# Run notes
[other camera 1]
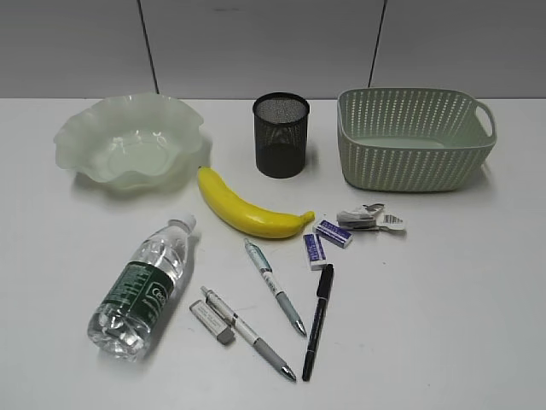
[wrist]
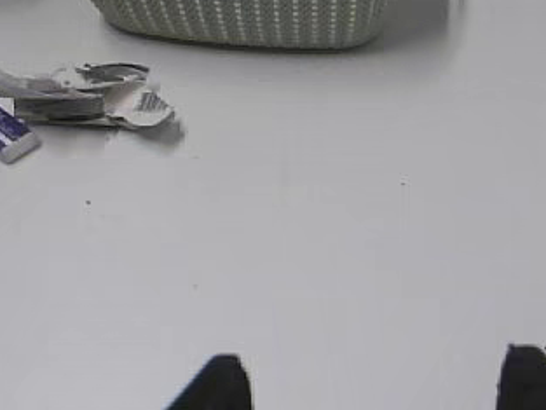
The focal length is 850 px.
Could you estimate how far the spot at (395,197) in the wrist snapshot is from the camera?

435 millimetres

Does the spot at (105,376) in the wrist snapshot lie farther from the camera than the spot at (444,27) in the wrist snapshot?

no

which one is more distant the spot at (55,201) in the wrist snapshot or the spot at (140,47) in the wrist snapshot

the spot at (140,47) in the wrist snapshot

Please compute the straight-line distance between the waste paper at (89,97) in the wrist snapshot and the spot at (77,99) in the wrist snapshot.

6 millimetres

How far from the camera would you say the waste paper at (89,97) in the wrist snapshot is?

469 millimetres

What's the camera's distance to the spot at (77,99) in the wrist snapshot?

468 millimetres

